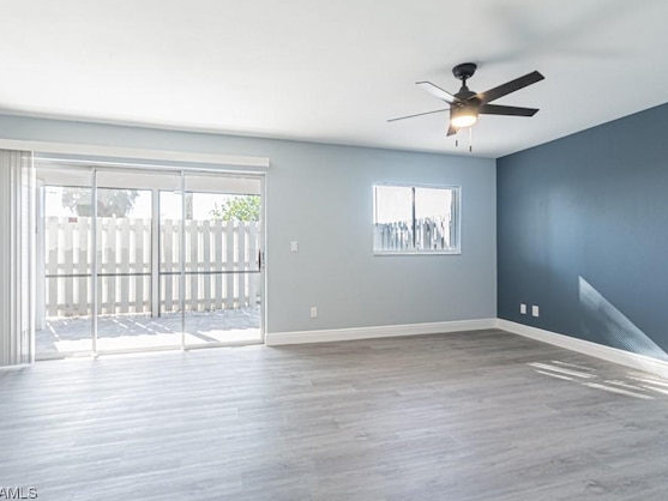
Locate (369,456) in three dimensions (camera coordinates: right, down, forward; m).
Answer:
(0.21, 1.18, 2.11)

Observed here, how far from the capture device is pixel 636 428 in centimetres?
242

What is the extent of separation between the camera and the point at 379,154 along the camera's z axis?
16.4ft

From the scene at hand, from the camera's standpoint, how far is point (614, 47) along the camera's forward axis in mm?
2467

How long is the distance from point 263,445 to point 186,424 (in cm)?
62

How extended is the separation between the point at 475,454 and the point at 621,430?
109 centimetres

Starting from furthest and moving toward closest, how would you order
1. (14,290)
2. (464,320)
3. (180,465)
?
(464,320)
(14,290)
(180,465)

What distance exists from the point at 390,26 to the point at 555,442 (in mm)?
2739

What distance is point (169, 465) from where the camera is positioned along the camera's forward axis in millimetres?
2027

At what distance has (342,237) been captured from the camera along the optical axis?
4.84m

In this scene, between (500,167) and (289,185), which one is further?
(500,167)

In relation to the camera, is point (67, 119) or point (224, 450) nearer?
point (224, 450)

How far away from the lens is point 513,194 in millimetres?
5276

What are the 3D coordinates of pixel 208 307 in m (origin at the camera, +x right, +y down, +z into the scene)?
(-1.61, 0.73, 4.75)

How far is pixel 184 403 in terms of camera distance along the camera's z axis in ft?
9.34

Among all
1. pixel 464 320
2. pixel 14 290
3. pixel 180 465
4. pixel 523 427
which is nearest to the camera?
pixel 180 465

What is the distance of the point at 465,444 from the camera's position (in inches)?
88.0

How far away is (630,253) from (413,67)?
2960 mm

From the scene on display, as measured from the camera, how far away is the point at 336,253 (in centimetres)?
482

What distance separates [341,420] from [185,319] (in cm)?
271

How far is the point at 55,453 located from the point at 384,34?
319 cm

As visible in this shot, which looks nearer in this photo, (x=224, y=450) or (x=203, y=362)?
(x=224, y=450)

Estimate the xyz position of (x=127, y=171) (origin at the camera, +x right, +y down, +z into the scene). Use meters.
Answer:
(-2.37, -0.90, 4.28)
